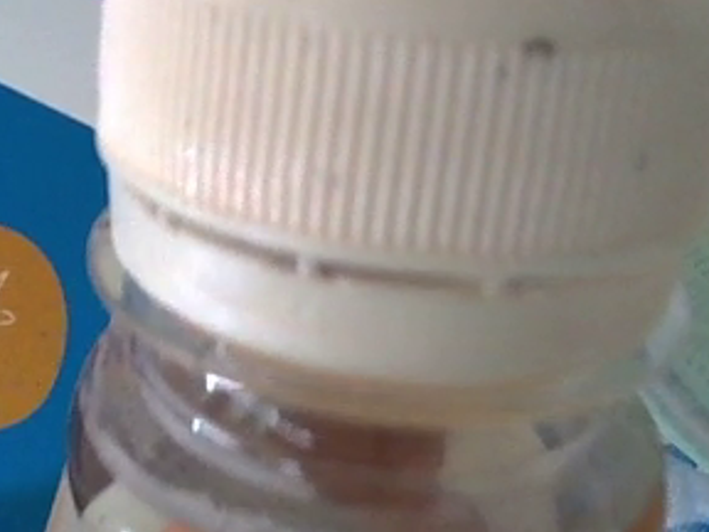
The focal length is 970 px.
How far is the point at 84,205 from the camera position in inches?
31.08

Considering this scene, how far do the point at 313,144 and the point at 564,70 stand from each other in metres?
0.01

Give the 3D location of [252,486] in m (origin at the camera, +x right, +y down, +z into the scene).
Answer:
(-0.007, 0.014, 0.063)

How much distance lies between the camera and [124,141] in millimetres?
61

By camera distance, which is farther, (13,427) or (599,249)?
(13,427)

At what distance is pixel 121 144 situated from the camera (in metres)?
0.06

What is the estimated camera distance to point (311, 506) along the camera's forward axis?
6.2 cm

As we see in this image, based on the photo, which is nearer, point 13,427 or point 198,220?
point 198,220

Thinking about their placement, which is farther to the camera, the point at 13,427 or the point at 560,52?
the point at 13,427

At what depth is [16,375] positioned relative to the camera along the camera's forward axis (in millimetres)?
743

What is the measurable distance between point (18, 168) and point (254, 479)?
745 mm

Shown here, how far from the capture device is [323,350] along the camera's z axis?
5.9 centimetres

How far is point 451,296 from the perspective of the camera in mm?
58

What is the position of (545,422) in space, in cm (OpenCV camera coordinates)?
(1.3, 1.0, 6.5)

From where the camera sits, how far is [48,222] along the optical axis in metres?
0.77

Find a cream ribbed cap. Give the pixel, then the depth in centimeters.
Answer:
(424, 107), 5.4 centimeters
